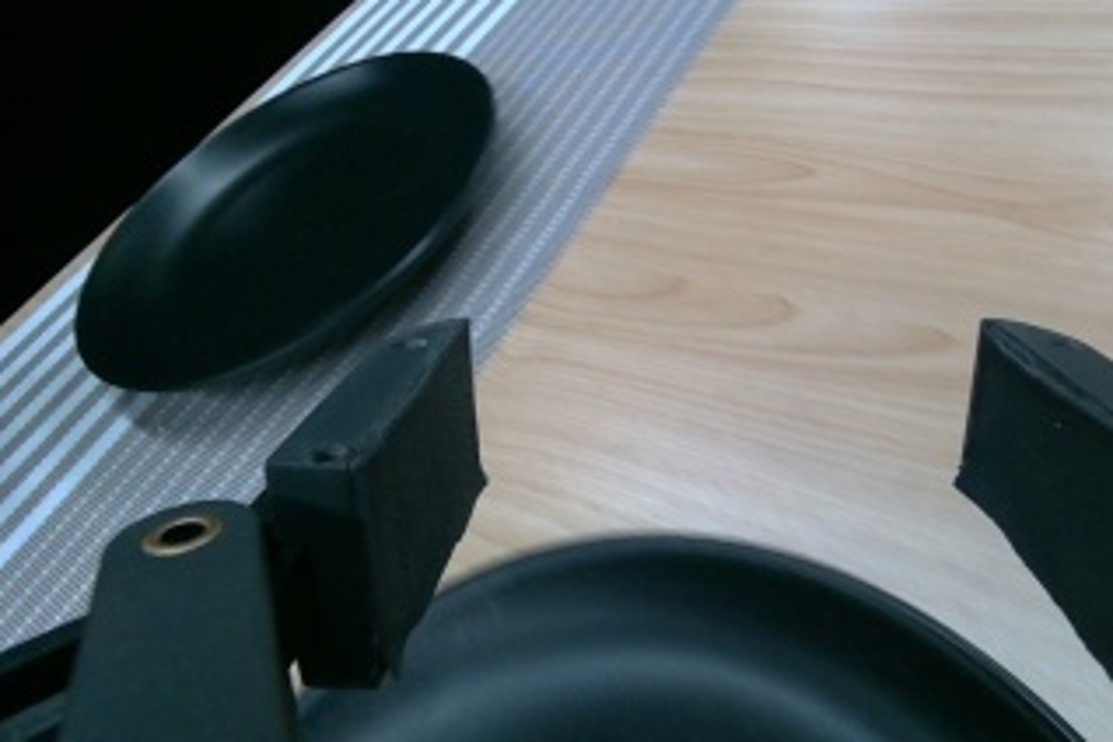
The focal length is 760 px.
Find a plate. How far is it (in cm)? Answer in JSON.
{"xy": [309, 208], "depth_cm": 37.0}
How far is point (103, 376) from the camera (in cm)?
30.0
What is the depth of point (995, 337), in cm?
9.3
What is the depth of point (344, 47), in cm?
49.5
